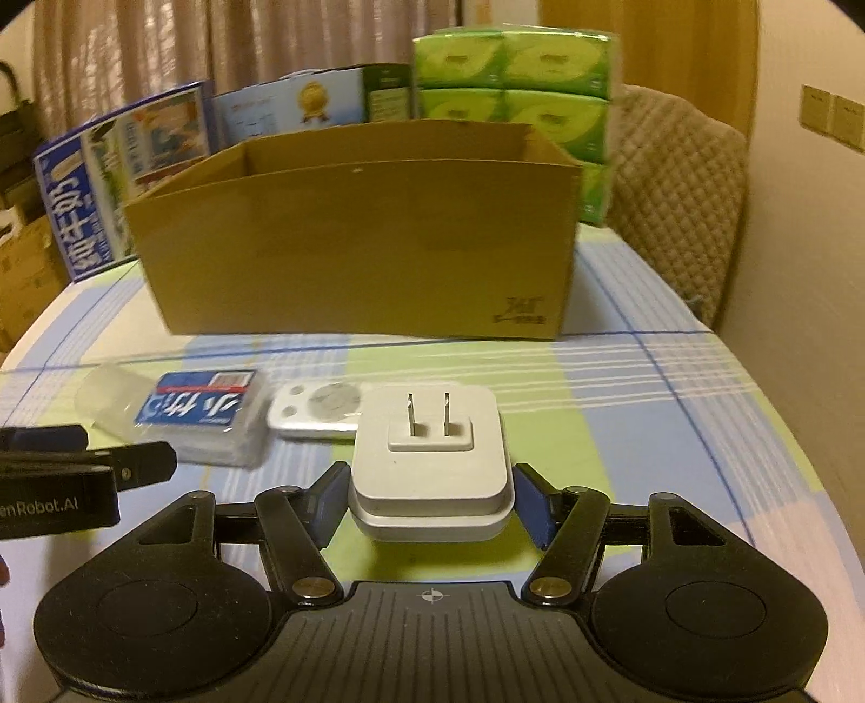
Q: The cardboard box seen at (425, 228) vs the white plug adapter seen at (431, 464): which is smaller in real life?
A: the white plug adapter
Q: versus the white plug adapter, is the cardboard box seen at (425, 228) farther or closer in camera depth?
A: farther
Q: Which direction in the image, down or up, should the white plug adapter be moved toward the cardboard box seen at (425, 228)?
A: up
